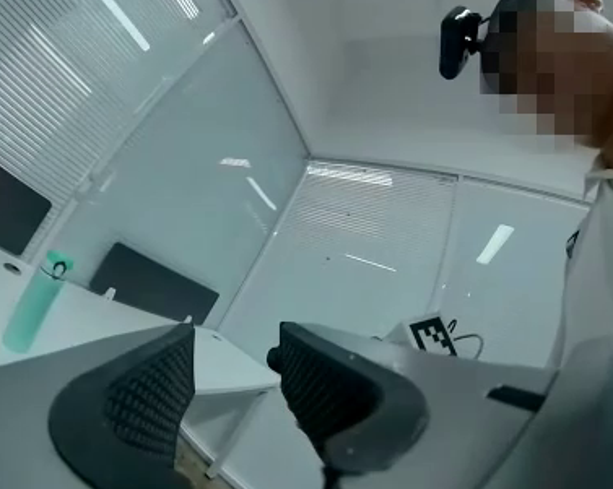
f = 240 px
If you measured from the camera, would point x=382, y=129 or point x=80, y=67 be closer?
Point x=80, y=67

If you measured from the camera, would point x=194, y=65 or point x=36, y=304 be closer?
Point x=36, y=304

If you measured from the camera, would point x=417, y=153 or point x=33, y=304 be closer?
Point x=33, y=304

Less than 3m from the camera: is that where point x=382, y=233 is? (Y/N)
Y

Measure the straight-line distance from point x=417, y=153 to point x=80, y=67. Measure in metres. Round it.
Roughly 2.10m

